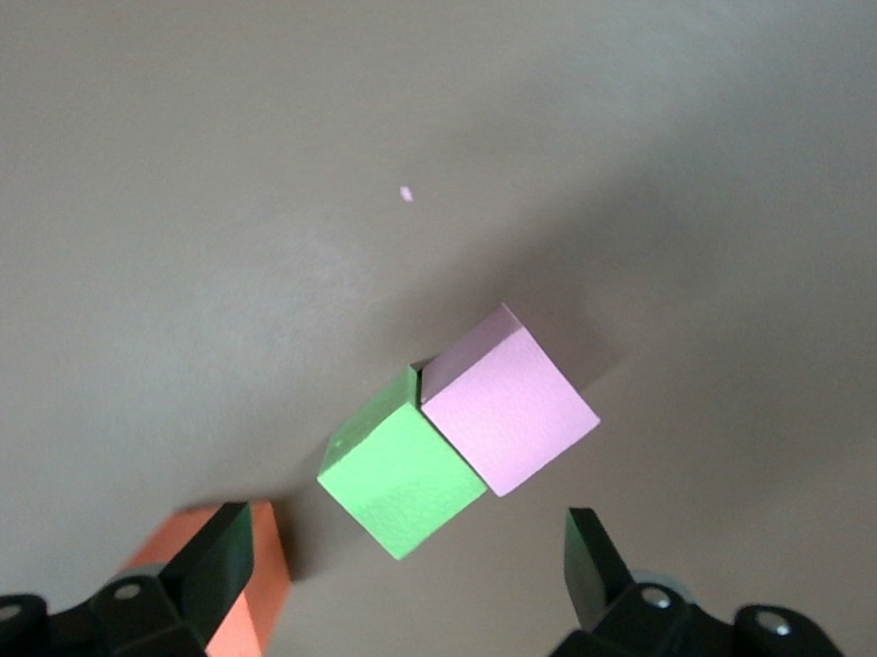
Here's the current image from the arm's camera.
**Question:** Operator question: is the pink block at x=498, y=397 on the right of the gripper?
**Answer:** yep

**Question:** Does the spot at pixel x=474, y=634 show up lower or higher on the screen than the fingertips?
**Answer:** lower

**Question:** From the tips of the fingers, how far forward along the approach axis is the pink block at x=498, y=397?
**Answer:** approximately 8.2 cm

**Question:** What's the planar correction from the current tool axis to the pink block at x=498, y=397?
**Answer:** 3.5 cm right and 2.6 cm up

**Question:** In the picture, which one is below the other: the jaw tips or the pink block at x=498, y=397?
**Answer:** the jaw tips

